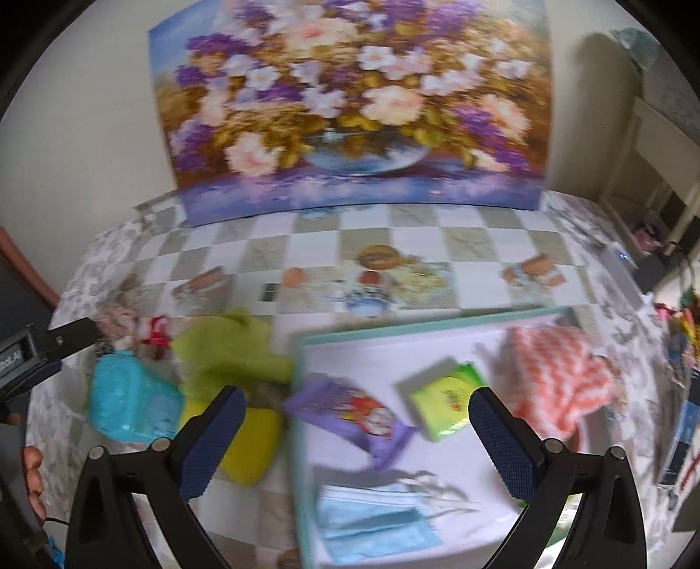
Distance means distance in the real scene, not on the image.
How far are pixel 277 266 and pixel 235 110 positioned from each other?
23.5 centimetres

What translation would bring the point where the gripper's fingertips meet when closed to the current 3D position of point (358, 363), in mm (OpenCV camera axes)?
(3, 15, 116)

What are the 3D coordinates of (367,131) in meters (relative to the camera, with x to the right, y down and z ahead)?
(0.017, -0.228, 0.293)

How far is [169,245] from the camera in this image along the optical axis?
1.250ft

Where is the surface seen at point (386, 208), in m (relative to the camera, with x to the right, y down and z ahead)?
(0.045, -0.140, 0.358)

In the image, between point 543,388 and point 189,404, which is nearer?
point 543,388

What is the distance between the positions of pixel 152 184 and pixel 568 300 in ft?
2.556

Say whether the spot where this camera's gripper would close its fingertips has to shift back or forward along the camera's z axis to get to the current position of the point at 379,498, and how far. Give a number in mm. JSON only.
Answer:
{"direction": "forward", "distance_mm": 36}

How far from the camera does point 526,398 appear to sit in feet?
0.600

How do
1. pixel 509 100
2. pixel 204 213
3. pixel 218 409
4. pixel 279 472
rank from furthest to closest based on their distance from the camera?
pixel 204 213
pixel 509 100
pixel 279 472
pixel 218 409

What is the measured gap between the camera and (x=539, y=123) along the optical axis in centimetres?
24.6

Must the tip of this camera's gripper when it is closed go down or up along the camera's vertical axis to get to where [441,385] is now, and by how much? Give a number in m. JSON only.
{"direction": "down", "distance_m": 0.027}

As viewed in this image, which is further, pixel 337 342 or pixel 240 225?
pixel 240 225

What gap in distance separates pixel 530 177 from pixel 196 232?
21.33 inches

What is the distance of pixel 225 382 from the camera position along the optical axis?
0.682ft

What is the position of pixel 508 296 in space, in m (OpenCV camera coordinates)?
(0.174, -0.014, 0.269)

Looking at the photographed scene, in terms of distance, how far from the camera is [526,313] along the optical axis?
230 millimetres

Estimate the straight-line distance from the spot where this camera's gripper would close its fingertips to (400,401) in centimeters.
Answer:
11.3

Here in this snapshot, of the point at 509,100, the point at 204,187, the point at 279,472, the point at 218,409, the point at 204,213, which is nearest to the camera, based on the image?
the point at 218,409

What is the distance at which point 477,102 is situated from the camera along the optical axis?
0.247 metres

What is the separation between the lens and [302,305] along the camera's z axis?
288 mm

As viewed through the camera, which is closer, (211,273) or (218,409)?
(218,409)

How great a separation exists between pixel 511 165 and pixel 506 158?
12 millimetres

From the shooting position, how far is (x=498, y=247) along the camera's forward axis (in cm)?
30.4

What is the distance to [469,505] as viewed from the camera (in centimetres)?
16.8

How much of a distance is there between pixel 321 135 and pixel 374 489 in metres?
0.389

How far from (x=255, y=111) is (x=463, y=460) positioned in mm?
460
